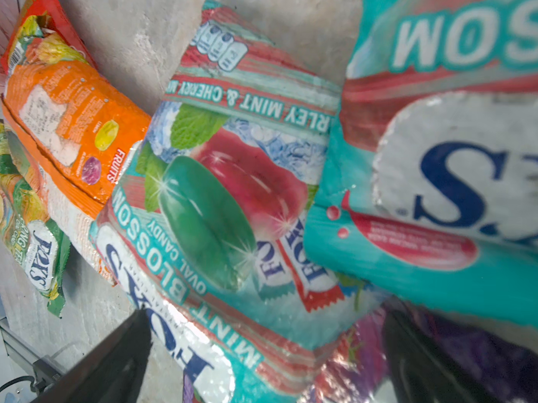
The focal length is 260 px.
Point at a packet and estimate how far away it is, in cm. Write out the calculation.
Location: (196, 232)
Edges: (157, 335), (338, 90)
Size in the image = √((338 - 157)² + (335 - 90)²) = 305 px
Physical size ≈ 12.3 cm
Distance from the camera = focal length × physical size / size in the image = 260 × 12.3 / 305 = 10.5 cm
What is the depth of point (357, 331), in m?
0.096
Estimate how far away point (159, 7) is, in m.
0.146
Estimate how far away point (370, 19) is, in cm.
6.7
